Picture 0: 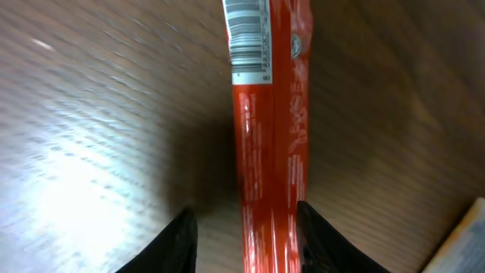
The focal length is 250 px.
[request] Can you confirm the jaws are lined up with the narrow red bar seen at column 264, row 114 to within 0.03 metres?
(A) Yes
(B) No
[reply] (B) No
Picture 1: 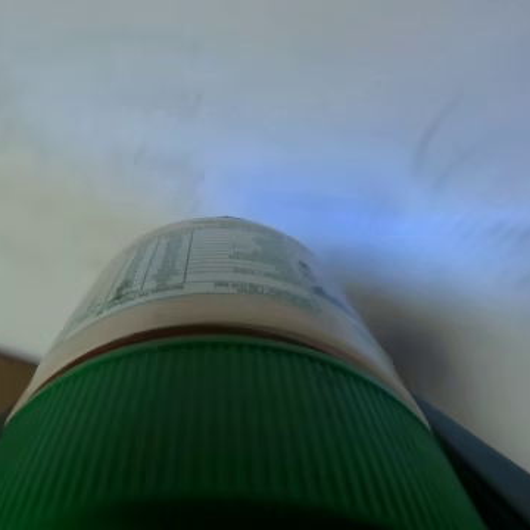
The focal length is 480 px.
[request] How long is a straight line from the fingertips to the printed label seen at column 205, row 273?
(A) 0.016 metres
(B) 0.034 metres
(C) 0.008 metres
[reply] (B) 0.034 metres
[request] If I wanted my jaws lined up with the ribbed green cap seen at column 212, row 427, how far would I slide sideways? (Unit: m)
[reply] 0.002 metres right
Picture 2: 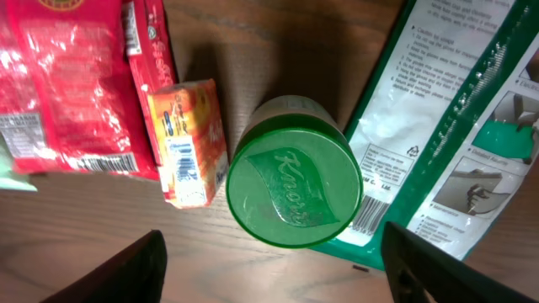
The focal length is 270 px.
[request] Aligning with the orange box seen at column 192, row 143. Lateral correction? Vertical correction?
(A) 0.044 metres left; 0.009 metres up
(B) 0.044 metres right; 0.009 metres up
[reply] (A) 0.044 metres left; 0.009 metres up
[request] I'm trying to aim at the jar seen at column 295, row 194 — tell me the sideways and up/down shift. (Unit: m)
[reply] 0.012 metres right; 0.007 metres up
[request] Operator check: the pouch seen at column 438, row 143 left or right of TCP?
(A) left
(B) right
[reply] (B) right
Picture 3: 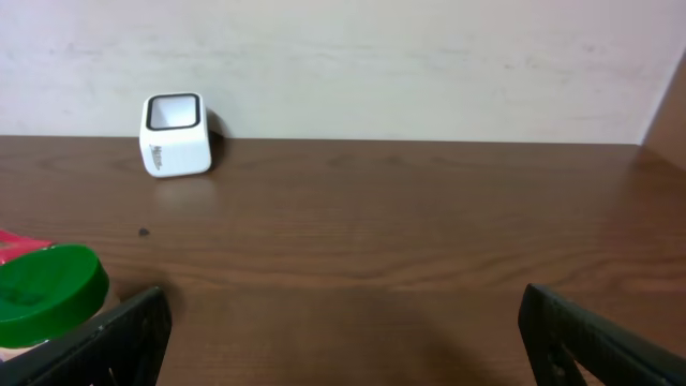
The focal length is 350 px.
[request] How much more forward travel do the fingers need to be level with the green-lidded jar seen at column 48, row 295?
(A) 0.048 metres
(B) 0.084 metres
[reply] (B) 0.084 metres
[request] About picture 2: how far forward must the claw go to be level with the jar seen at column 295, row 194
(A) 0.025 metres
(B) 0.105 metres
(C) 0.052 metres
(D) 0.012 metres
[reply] (A) 0.025 metres
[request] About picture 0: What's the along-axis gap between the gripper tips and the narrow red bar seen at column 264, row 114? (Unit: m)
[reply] 0.008 metres
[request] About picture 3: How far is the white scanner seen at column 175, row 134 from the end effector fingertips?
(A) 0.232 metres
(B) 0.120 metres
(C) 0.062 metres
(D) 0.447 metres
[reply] (D) 0.447 metres
